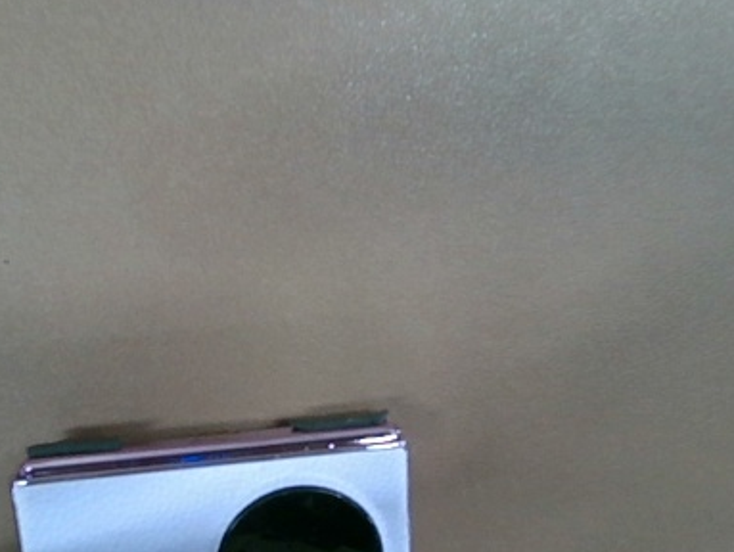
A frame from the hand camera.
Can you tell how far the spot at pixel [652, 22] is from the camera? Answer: 0.16 m, roughly.
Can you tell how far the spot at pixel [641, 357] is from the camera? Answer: 0.16 m, roughly.
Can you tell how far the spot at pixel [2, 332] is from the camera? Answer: 0.14 m, roughly.
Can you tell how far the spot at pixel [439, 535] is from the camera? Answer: 0.16 m, roughly.
